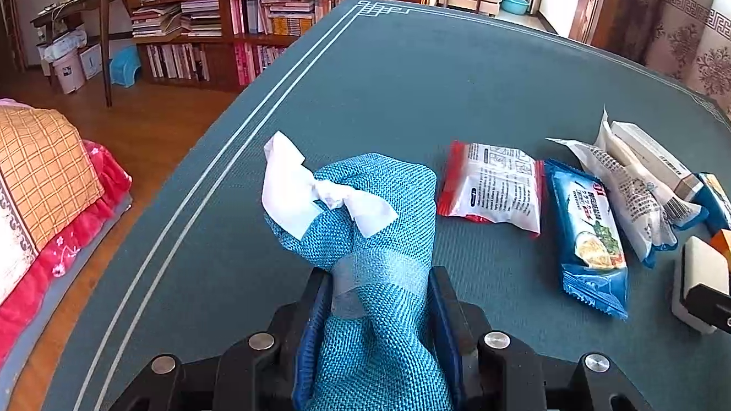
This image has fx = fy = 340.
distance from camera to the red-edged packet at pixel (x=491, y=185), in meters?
0.20 m

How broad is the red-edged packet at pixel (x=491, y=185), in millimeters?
63 mm

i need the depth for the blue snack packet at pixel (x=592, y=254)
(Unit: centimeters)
17 cm

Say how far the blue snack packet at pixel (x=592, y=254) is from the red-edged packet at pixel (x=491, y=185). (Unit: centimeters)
7 cm

